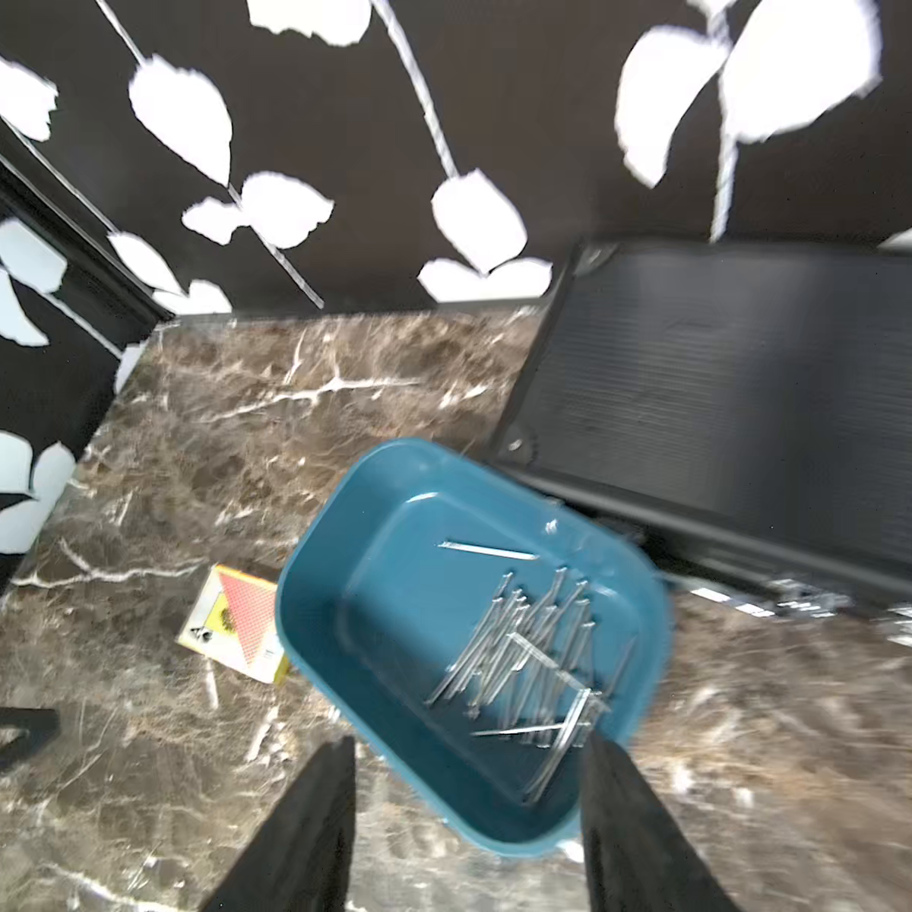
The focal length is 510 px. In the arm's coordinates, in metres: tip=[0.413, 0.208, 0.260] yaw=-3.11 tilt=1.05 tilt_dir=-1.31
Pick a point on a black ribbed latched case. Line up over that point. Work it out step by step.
Black ribbed latched case: at (830, 413)
Where the gripper would land: (623, 786)
Error right in the image ~ 0.142 m
Error up in the image ~ 0.166 m
Image right, in the arm's axes = (cos(yaw), sin(yaw)) = (cos(-3.11), sin(-3.11)) = (-1.000, -0.032)
Image up, in the arm's axes = (-sin(yaw), cos(yaw)) = (0.032, -1.000)
Move = error right * image right + error up * image up = 0.142 * (-1.000, -0.032) + 0.166 * (0.032, -1.000) = (-0.137, -0.171) m
New position = tip + move = (0.413, 0.208) + (-0.137, -0.171) = (0.276, 0.037) m
Length of the move = sqrt((-0.137)**2 + (-0.171)**2) = 0.219 m
Lined up to begin with (within 0.02 m)? 0.219 >= 0.02, so no
